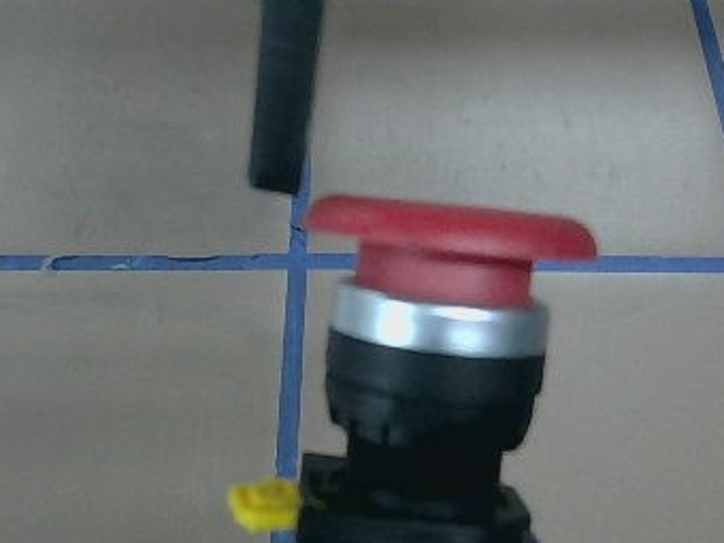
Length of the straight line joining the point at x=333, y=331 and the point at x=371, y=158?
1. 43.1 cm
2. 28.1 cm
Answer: 1
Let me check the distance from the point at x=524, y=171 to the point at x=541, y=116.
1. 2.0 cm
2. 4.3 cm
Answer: 2
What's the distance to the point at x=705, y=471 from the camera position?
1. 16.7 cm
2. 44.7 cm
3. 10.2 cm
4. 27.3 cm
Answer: 2
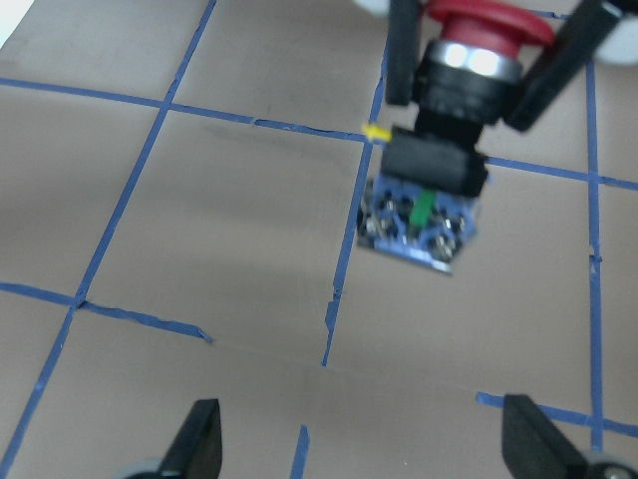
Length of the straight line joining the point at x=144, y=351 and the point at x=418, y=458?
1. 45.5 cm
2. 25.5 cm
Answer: 2
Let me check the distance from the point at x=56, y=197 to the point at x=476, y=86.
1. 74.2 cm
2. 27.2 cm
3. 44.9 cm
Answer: 3
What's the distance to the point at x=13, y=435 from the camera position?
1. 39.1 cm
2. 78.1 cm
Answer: 1
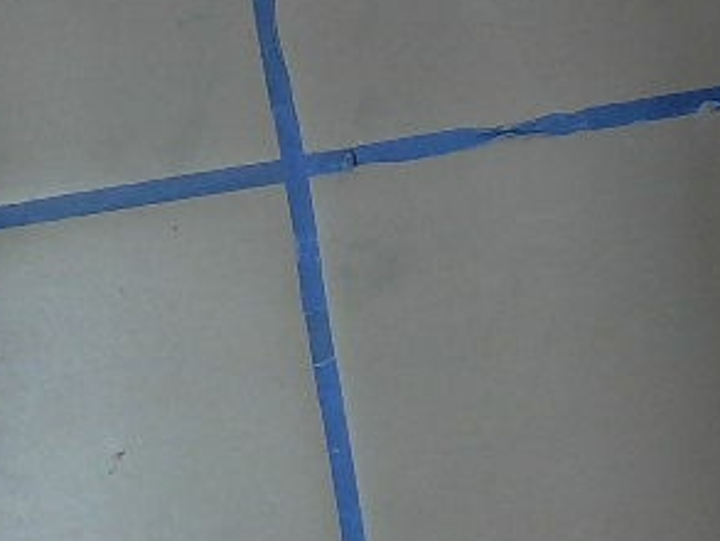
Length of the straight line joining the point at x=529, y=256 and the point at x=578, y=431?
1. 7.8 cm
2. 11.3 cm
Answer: 1
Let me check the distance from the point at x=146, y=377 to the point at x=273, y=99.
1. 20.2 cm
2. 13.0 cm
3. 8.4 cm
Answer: 2
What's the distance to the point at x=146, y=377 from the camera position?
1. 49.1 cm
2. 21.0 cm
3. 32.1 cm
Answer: 1
